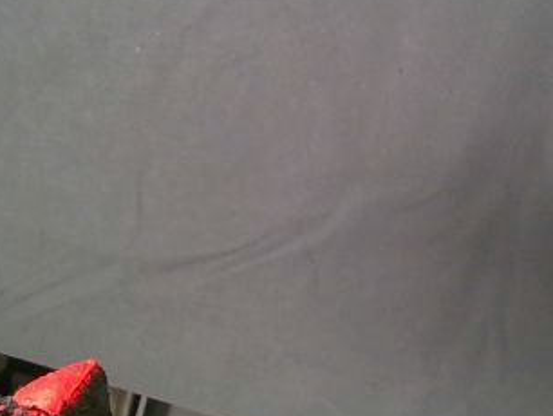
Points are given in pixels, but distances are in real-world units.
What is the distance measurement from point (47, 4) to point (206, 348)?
0.166 meters

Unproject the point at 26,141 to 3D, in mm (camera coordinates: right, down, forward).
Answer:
(-106, -28, 313)

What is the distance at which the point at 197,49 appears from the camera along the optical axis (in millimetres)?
289

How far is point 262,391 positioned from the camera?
343 millimetres

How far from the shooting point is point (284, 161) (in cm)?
30.1

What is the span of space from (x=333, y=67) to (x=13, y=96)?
135 millimetres

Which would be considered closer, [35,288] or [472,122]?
[472,122]

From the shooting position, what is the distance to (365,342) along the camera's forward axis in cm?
32.6

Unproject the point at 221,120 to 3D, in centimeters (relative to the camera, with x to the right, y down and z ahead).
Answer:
(-2.2, -3.7, 29.8)

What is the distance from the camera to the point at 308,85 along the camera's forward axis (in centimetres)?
28.8

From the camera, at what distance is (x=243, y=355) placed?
0.337 metres

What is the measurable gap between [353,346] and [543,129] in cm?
13.3

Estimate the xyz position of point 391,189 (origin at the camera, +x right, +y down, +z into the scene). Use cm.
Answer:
(5.0, -0.8, 29.8)

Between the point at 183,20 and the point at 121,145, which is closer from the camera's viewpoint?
the point at 183,20

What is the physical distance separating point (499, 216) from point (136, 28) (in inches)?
6.76

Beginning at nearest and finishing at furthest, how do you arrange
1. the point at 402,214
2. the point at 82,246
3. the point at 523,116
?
1. the point at 523,116
2. the point at 402,214
3. the point at 82,246

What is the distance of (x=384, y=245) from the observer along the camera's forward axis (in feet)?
1.009

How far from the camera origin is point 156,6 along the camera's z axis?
0.936 ft

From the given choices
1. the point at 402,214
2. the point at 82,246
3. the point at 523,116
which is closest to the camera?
the point at 523,116

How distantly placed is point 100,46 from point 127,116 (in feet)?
0.100

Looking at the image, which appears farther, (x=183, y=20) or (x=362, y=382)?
(x=362, y=382)

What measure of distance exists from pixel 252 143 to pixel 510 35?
0.116m

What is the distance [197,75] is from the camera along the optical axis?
0.293 metres
